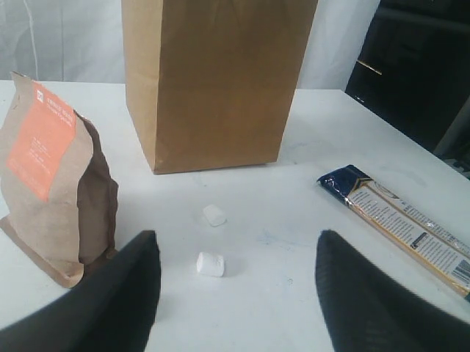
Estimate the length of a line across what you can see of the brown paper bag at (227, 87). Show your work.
Real span ≈ 27.2 cm
Edges: (125, 87), (295, 87)
Span in the image = 295 - 125 = 170 px
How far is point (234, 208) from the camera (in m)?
0.500
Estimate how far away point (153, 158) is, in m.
0.508
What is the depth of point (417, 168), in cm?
73.6
